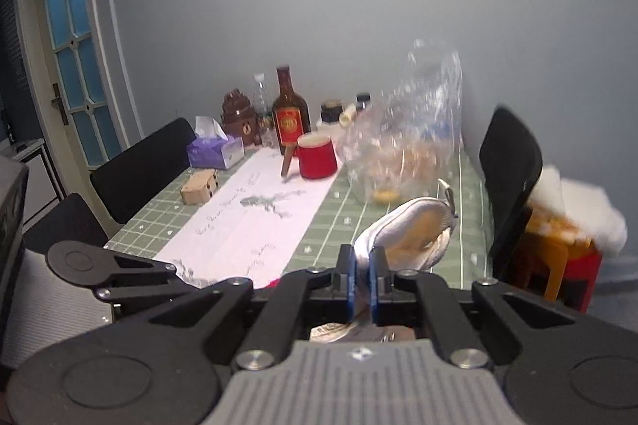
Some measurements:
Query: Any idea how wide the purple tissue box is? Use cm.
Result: 8.7cm
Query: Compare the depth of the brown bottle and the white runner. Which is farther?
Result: the brown bottle
